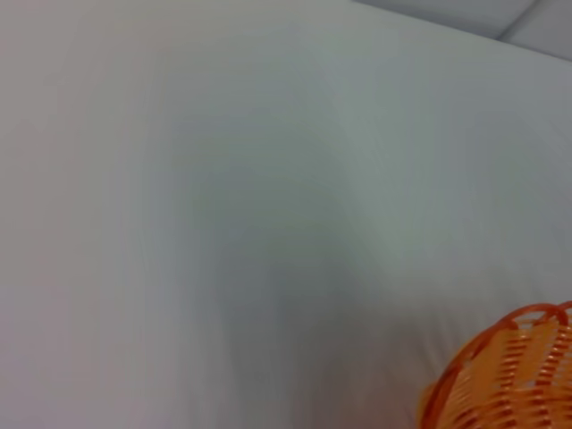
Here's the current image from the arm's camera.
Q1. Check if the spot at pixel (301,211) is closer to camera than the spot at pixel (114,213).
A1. no

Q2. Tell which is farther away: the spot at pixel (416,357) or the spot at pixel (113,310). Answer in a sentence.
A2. My answer is the spot at pixel (416,357).

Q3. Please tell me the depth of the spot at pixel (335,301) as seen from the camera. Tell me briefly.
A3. Depth: 25 centimetres.

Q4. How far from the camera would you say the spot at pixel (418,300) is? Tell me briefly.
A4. Maybe 28 centimetres.

